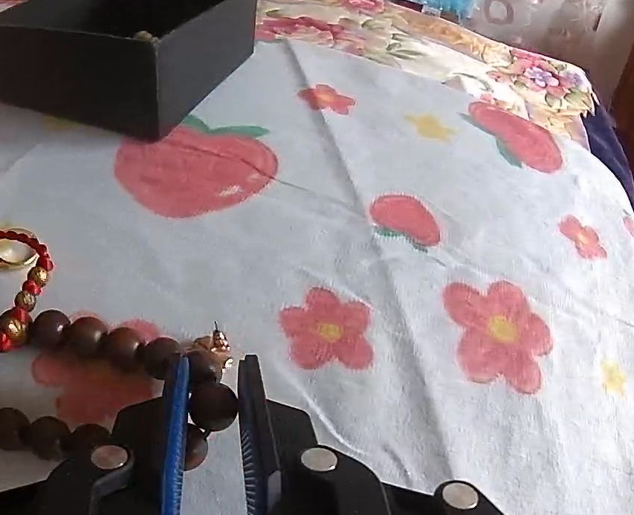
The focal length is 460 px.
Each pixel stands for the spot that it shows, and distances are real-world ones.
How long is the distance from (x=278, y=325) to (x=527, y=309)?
11.4 centimetres

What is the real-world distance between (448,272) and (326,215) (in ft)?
0.197

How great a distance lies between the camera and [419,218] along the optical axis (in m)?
0.216

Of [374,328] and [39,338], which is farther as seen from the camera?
[374,328]

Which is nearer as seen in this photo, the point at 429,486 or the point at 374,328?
the point at 429,486

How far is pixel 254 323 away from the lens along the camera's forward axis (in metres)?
0.161

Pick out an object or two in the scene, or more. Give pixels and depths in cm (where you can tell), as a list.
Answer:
- strawberry-and-flower tablecloth (402, 217): 21.5 cm
- black box (127, 50): 18.1 cm
- dark wooden bead bracelet (82, 343)
- small gold earring (216, 347)

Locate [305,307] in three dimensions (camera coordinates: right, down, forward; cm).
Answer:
(-0.4, 1.8, 17.0)

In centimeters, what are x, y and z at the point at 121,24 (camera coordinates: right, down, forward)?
(-13.8, -17.7, 28.9)

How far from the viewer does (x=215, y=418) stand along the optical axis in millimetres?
116

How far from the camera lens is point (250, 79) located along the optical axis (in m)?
0.279

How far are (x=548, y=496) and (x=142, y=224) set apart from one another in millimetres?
195

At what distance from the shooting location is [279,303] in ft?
0.555

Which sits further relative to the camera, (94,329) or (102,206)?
(102,206)

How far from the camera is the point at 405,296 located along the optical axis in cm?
18.3

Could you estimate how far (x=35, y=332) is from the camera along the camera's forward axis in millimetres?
130

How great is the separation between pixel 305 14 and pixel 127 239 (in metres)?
1.172

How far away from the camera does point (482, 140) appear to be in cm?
28.1
